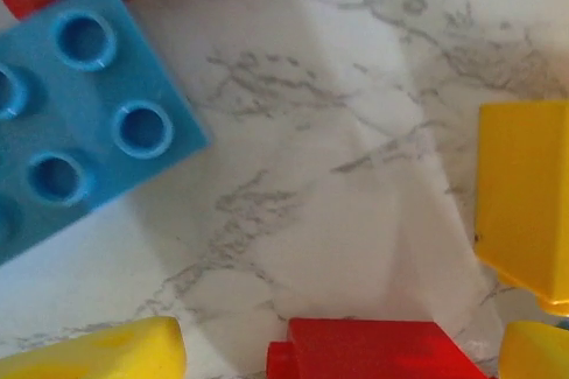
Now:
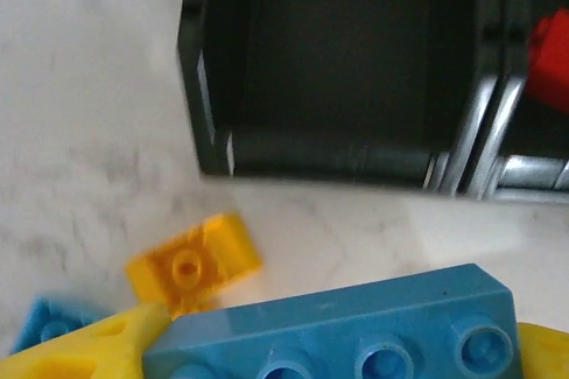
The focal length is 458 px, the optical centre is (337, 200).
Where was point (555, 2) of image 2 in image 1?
out of view
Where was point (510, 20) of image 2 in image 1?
out of view
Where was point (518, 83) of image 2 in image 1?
out of view
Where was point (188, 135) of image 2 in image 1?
out of view
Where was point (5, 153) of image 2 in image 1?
out of view
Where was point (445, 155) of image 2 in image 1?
out of view
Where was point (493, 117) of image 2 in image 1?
out of view
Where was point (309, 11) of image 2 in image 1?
out of view
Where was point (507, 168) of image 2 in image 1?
out of view
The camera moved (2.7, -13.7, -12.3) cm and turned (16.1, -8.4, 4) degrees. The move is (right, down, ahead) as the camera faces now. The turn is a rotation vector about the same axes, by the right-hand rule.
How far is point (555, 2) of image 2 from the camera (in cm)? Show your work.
Same point in image 1: out of view, so can't triangulate
Depth by eye ≈ 25.8 cm
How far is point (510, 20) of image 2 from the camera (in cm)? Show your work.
Same point in image 1: out of view, so can't triangulate
Depth by eye ≈ 17.3 cm
